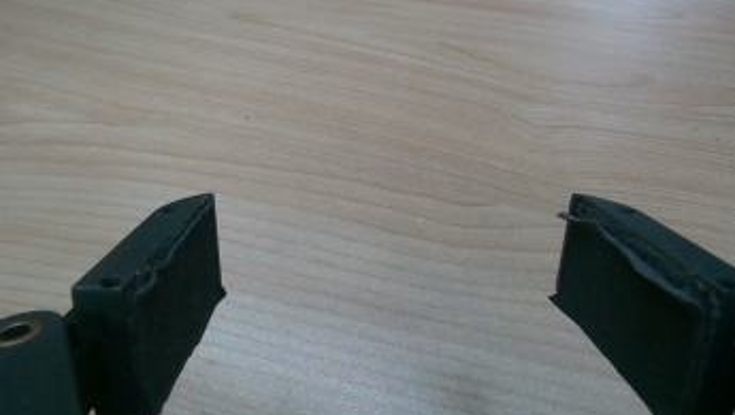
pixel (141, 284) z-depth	6.7 centimetres
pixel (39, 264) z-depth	15.8 centimetres
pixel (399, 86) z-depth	21.5 centimetres
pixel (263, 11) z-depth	25.0 centimetres
